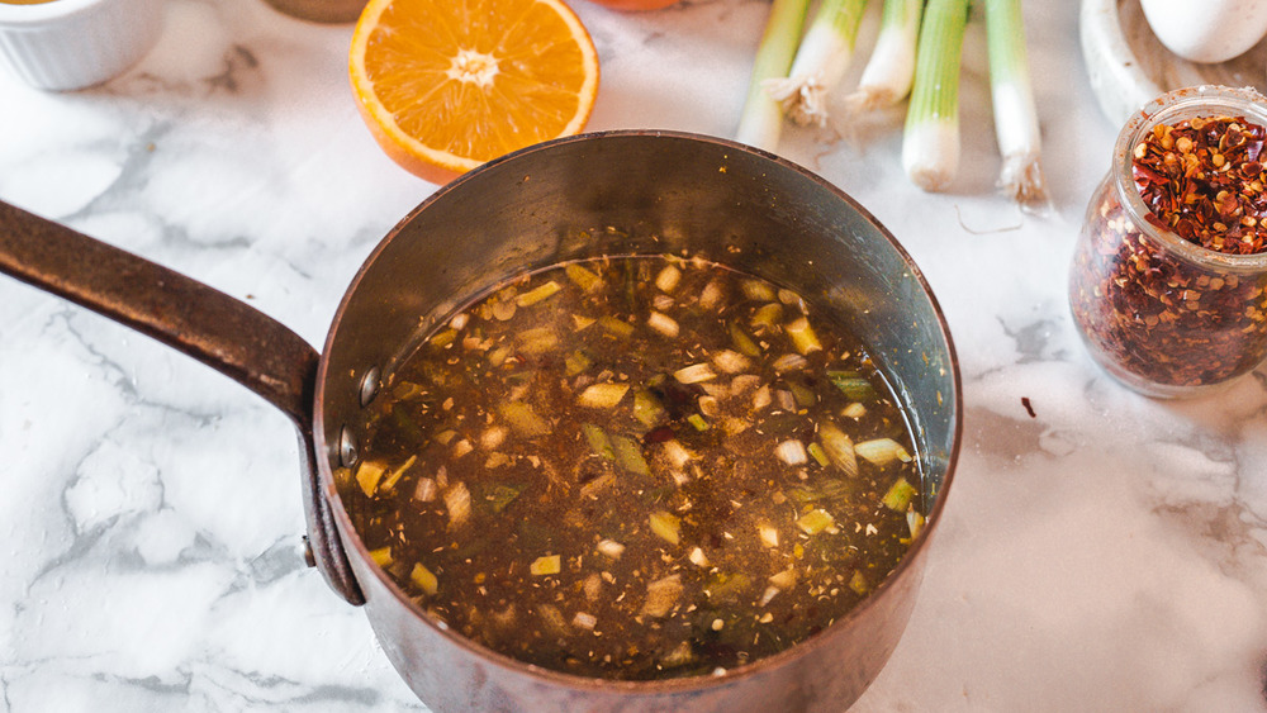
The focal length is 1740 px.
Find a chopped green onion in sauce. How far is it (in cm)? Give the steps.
Position in the image: (637, 469)
Edge pixels: (338, 479), (916, 469)
Size in the image = √((916 - 338)² + (479 - 469)²) = 578 px
Real size ≈ 14.2 cm
Distance from the camera = focal length × real size / size in the image = 1740 × 14.2 / 578 = 42.7 cm
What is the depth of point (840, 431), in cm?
43.2
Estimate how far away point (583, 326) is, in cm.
45.4
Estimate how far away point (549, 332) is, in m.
0.452
